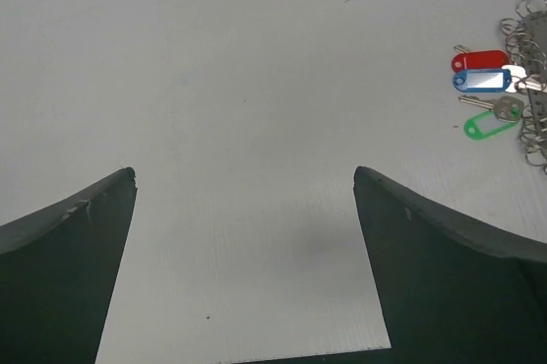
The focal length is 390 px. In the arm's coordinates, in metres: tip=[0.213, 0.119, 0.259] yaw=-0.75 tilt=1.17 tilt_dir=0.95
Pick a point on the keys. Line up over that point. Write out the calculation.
Keys: pixel (484, 80)
Spot straight below the gripper: (316, 215)
Gap right in the image: about 0.164 m
Gap up in the image: about 0.122 m
Image right, in the arm's axes = (cos(yaw), sin(yaw)) = (cos(-0.75), sin(-0.75)) = (0.732, -0.682)
Image up, in the arm's axes = (-sin(yaw), cos(yaw)) = (0.682, 0.732)
Move = gap right * image right + gap up * image up = 0.164 * (0.732, -0.682) + 0.122 * (0.682, 0.732) = (0.203, -0.023) m
Goal = tip + move = (0.213, 0.119) + (0.203, -0.023) = (0.416, 0.096) m
Distance to move = sqrt(0.203^2 + (-0.023)^2) = 0.204 m
Lined up already (within 0.02 m)? 0.204 >= 0.02, so no
